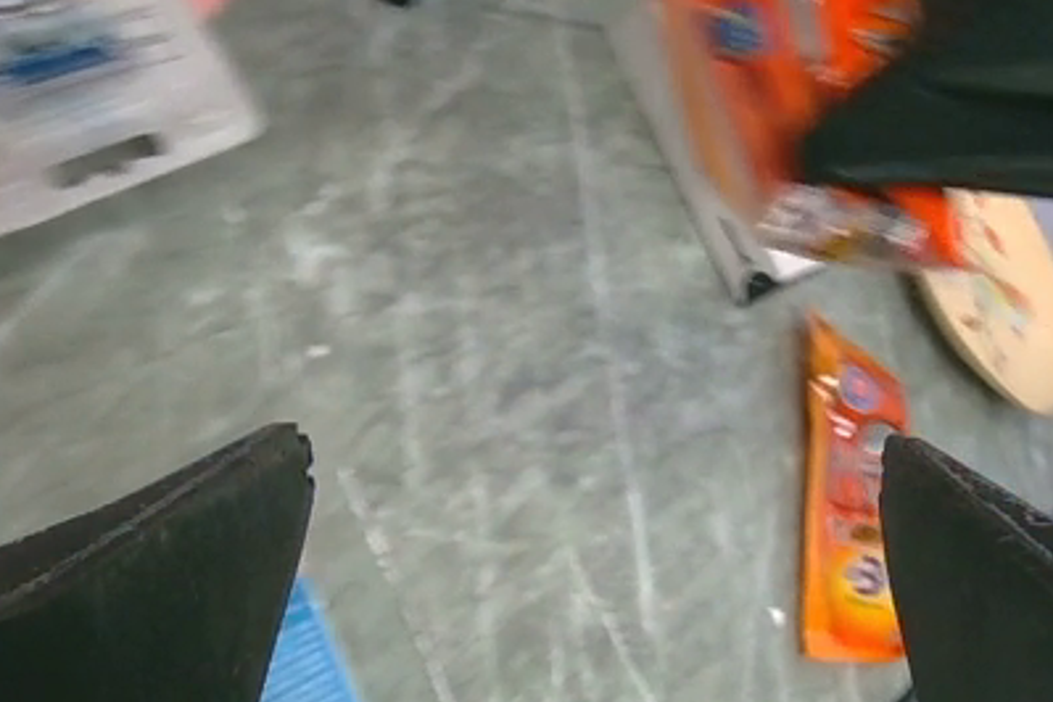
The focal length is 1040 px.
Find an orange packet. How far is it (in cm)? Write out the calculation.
Location: (856, 402)
Opposite edges: (852, 661), (855, 347)
Size in the image = sqrt((855 - 852)**2 + (661 - 347)**2) = 314 px
True size ~ 16.5 cm
Distance = focal length * true size / size in the image = 1040 * 16.5 / 314 = 54.6 cm
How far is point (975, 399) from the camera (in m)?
0.68
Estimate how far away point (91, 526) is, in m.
0.10
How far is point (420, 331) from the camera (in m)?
0.40
